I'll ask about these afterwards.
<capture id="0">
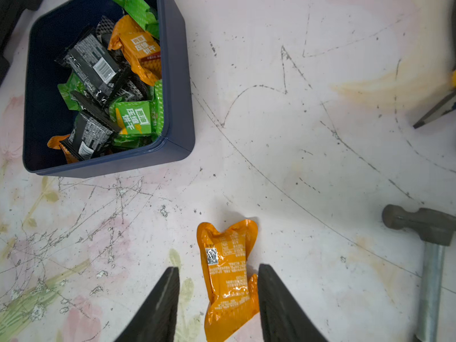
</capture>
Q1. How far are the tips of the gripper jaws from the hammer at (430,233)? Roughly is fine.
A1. 0.16 m in a straight line.

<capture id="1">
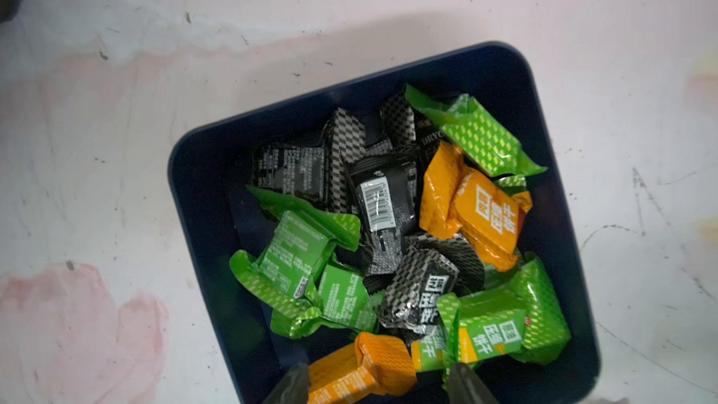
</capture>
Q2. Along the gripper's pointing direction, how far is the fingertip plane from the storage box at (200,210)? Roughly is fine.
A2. Roughly 0.07 m ahead of the tips.

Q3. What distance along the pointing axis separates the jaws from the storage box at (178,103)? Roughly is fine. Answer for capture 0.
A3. Something like 0.13 m.

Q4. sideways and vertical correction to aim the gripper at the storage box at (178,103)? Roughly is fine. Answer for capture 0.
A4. The offset is 0.04 m left and 0.06 m up.

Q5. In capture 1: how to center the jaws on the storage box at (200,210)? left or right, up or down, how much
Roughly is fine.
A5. It needs 0.09 m left and 0.03 m up.

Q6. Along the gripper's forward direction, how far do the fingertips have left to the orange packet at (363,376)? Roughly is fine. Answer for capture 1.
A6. That'd be 0.04 m.

